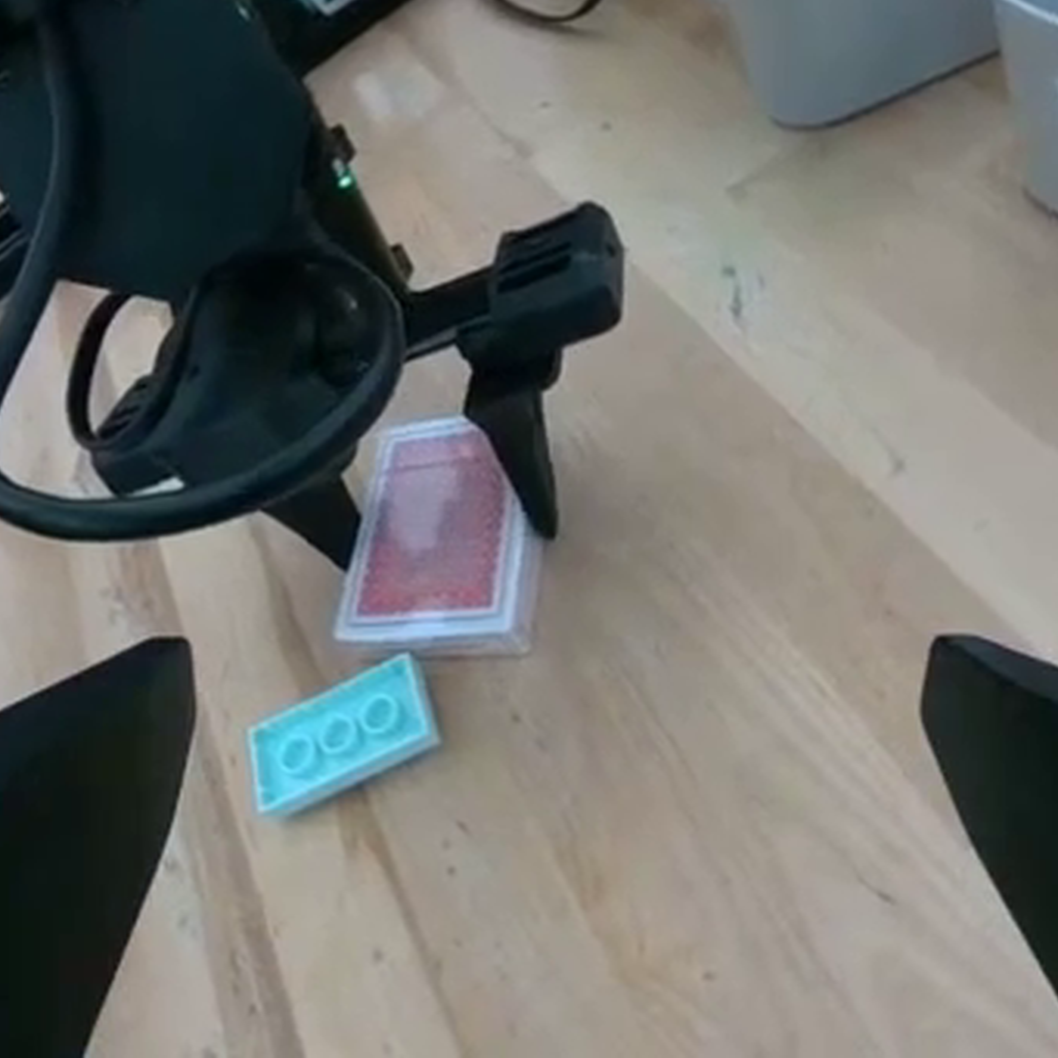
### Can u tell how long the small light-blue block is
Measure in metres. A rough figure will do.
0.07 m.

